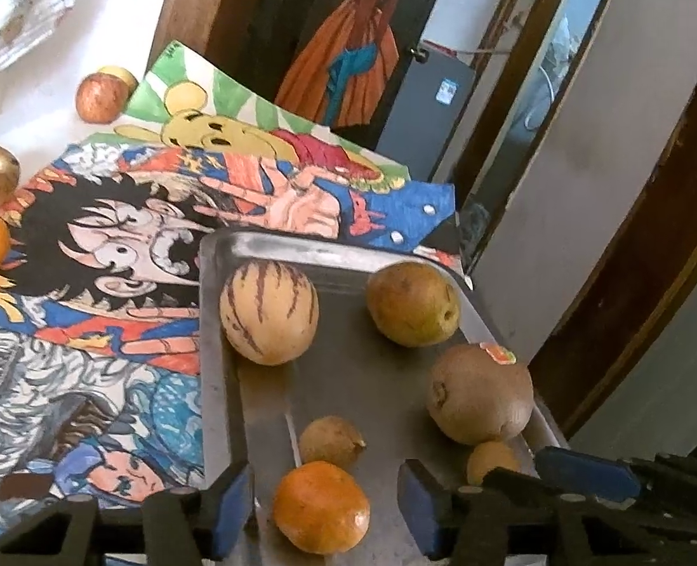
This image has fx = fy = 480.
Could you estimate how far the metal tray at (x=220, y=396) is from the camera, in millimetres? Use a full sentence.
The camera is separated from the metal tray at (x=220, y=396) by 198mm.
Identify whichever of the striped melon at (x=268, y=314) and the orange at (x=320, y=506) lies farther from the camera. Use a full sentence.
Given the striped melon at (x=268, y=314) and the orange at (x=320, y=506), the farther one from the lens is the striped melon.
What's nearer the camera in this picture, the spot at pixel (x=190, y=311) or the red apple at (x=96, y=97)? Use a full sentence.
Of the spot at pixel (x=190, y=311) and the red apple at (x=96, y=97), the camera is closer to the spot at pixel (x=190, y=311).
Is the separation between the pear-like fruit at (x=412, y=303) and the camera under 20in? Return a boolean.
true
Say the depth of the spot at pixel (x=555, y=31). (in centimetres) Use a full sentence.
The camera sees the spot at pixel (x=555, y=31) at a depth of 198.0cm.
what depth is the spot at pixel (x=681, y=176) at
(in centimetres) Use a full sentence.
The spot at pixel (x=681, y=176) has a depth from the camera of 74.7cm.
